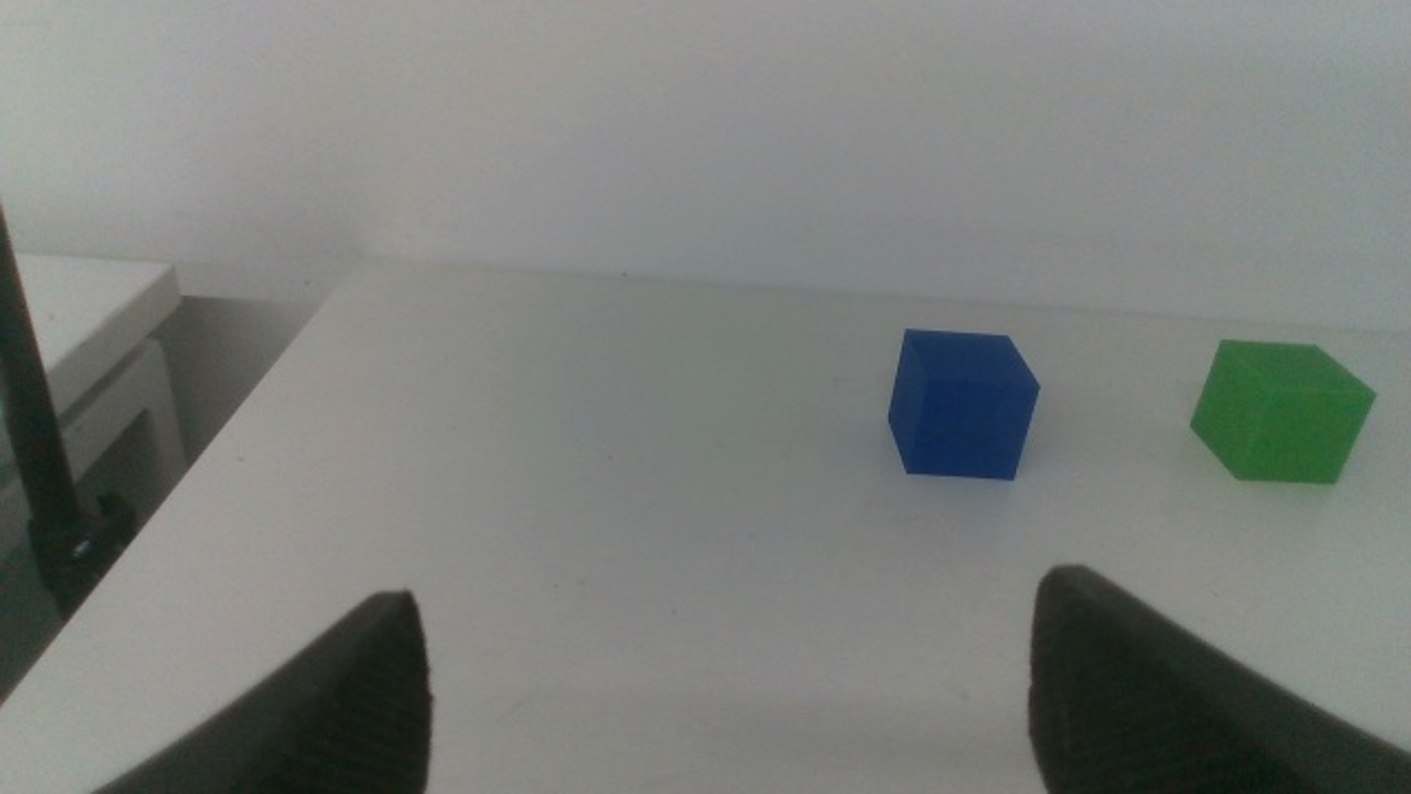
(1) If you faced the camera, which of your ears, right or left, would be farther from the green cube at pixel (1286, 404)?
Solution: Right
(2) After img = np.flipud(img), which side of the green cube at pixel (1286, 404) is the blue cube at pixel (966, 384) on, right or left?
Solution: Left
